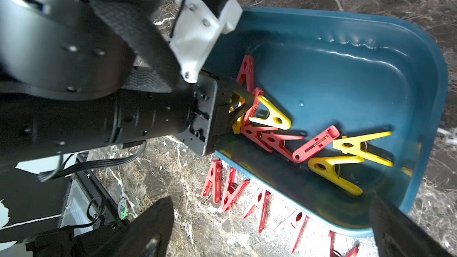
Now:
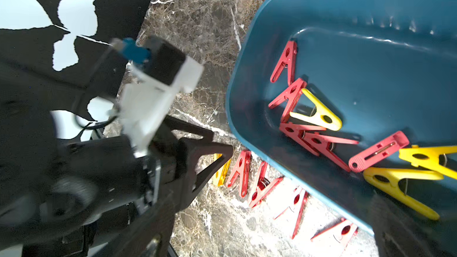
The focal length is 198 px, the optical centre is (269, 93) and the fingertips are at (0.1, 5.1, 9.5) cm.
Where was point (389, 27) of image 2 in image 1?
[320, 40]
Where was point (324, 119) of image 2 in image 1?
[276, 120]
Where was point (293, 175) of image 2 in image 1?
[255, 177]
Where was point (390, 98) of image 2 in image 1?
[326, 97]
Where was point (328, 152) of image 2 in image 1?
[280, 148]
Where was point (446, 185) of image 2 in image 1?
[366, 165]
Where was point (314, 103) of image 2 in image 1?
[268, 108]
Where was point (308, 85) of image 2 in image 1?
[264, 93]
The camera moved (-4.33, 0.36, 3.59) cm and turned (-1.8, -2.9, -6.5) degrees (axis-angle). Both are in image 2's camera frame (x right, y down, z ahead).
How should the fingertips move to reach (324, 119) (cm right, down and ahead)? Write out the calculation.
Match in image 1: (276, 120)
Lens distortion: small
With the camera's turn undone = (276, 120) rotated by (1.8, 2.9, 6.5) degrees = (283, 115)
Parallax in x = 283 - 324 = -41 px
Pixels from centre = 283 - 269 = 14 px
Depth = (focal length * move right - pixels from centre * move ahead) / parallax = (198 * (-4.33) - 14 * 3.59) / (-41) = (-857.34 - 50.26) / (-41) = -907.6 / (-41) = 22.1 cm
Right of the camera: about 6.1 cm
Down from the camera: about 2.7 cm
Offset = (right, down, depth) - fingertips = (6.1, 2.7, 22.1) - (0.1, 5.1, 9.5) = (6.0, -2.4, 12.6) cm
Would closing now pinch that exact spot? no
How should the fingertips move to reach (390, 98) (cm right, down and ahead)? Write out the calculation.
Match in image 1: (326, 97)
Lens distortion: small
With the camera's turn undone = (326, 97) rotated by (1.8, 2.9, 6.5) degrees = (336, 98)
Parallax in x = 336 - 390 = -54 px
Pixels from centre = 336 - 269 = 67 px
Depth = (focal length * move right - pixels from centre * move ahead) / parallax = (198 * (-4.33) - 67 * 3.59) / (-54) = (-857.34 - 240.53) / (-54) = -1097.87 / (-54) = 20.3 cm
Right of the camera = (x - centre x) * depth / focal length = (390 - 269) * 20.3 / 198 = 12.4 cm
Down from the camera = (y - centre y) * depth / focal length = (98 - 93) * 20.3 / 198 = 0.5 cm
Offset = (right, down, depth) - fingertips = (12.4, 0.5, 20.3) - (0.1, 5.1, 9.5) = (12.3, -4.6, 10.8) cm
Would closing now pinch that exact spot? no
